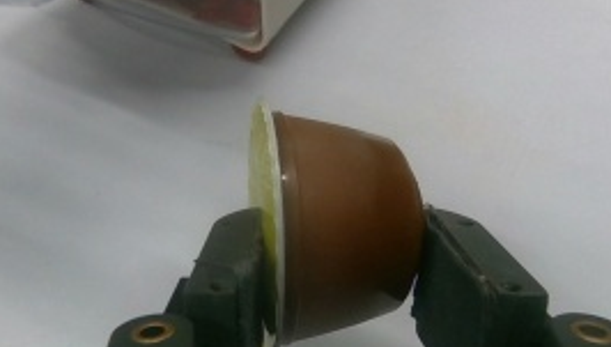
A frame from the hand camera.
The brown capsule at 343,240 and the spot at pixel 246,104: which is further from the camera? The spot at pixel 246,104
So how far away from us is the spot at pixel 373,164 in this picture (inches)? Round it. 4 in
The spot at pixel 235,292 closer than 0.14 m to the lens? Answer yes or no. Yes
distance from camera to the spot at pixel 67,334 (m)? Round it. 0.15 m
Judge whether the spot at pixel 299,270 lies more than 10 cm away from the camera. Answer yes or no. No
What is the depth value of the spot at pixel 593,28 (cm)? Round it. 24 cm
